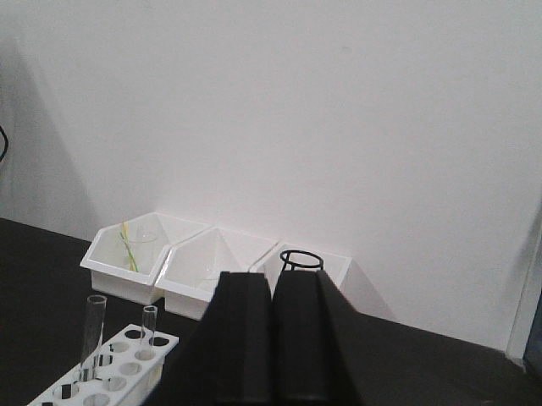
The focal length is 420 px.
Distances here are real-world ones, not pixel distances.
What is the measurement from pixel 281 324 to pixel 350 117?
2.560ft

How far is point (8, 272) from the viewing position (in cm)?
83.8

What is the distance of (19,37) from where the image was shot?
1044mm

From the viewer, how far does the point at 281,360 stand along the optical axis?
0.272 ft

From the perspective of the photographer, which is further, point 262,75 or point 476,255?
point 262,75

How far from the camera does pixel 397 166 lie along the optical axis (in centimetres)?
82.6

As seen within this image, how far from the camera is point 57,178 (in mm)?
1065

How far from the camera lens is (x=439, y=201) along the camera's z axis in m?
0.813

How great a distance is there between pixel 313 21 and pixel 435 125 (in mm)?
313

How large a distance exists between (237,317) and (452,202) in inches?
31.23

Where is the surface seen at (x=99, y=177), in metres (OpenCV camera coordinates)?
(-0.425, -0.032, 1.029)

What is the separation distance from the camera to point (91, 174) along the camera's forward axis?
40.69 inches

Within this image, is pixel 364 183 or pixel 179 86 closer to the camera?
pixel 364 183

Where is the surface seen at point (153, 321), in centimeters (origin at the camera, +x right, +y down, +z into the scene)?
(-13.6, 15.1, 48.1)

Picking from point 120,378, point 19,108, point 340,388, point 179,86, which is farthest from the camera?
point 19,108

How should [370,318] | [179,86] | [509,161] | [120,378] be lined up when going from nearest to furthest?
1. [120,378]
2. [509,161]
3. [370,318]
4. [179,86]

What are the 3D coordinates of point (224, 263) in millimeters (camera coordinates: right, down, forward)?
(-108, 165, 943)

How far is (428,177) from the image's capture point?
813 millimetres

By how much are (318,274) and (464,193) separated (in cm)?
76.2

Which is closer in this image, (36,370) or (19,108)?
(36,370)

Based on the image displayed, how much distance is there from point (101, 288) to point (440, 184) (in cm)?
68.0

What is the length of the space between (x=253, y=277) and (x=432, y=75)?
77.8 centimetres

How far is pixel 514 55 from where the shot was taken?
2.456 ft
